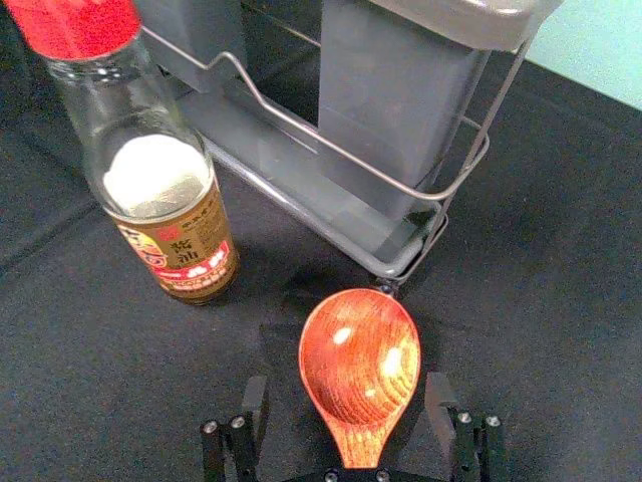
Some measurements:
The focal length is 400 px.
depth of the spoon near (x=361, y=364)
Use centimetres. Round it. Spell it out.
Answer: Twenty centimetres.
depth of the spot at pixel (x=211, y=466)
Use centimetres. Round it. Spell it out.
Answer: Twelve centimetres.
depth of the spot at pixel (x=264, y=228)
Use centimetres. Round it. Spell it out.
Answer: Twenty-five centimetres.
